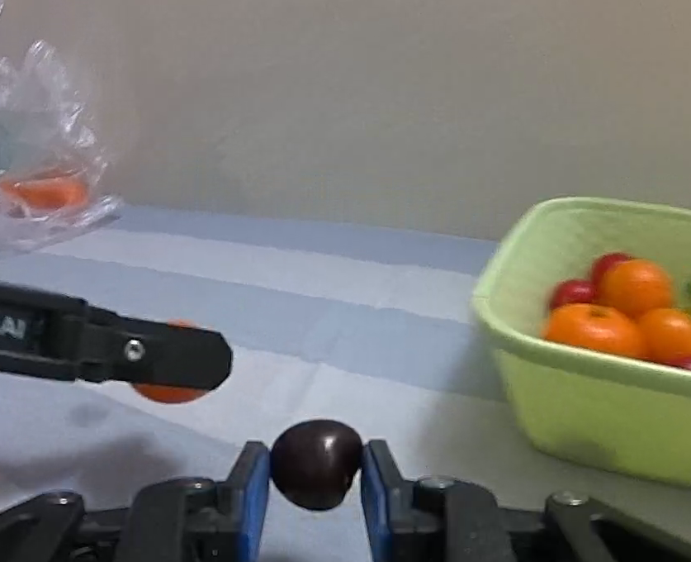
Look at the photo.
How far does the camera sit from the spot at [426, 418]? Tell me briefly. 0.239 m or so.
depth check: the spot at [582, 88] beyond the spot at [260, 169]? no
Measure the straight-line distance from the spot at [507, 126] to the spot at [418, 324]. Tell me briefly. ~0.163 m
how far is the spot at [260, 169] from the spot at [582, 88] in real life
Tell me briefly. Around 0.251 m, point to point.
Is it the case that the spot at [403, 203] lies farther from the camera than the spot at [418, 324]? yes
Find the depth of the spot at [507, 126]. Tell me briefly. That's 0.389 m.
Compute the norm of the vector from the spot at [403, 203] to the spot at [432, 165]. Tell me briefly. approx 0.037 m
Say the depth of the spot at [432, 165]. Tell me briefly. I'd say 0.423 m.
